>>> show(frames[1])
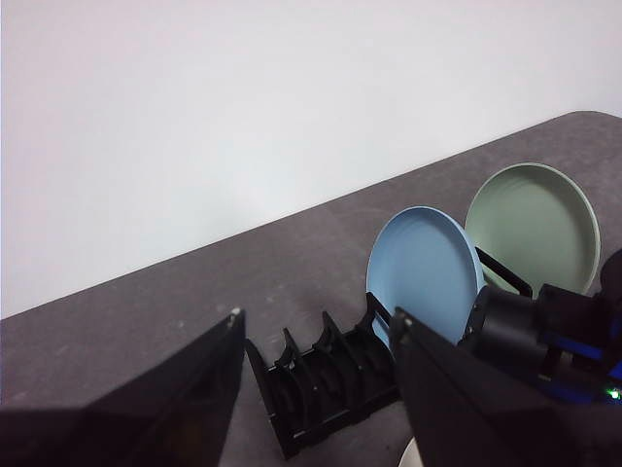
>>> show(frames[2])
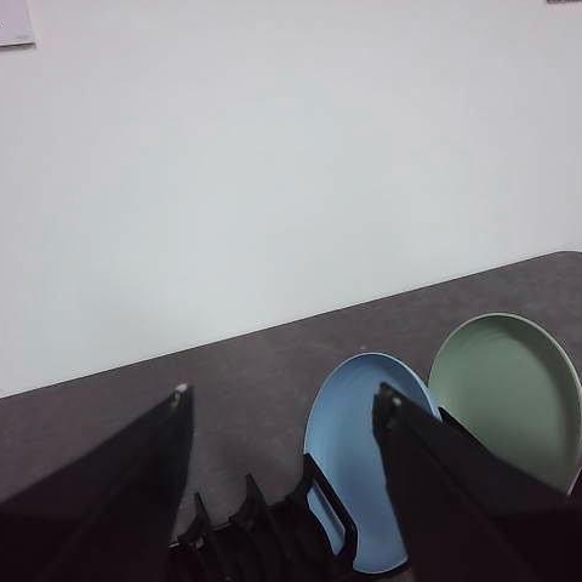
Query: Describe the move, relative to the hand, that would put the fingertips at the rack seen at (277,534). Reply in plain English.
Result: From the current fingertip position, the rack seen at (277,534) is reached by moving 0.7 cm left, 31.2 cm down and 28.0 cm forward.
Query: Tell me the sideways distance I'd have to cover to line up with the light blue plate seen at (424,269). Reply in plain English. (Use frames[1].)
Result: The side offset from the fingertips to the light blue plate seen at (424,269) works out to 13.4 cm right.
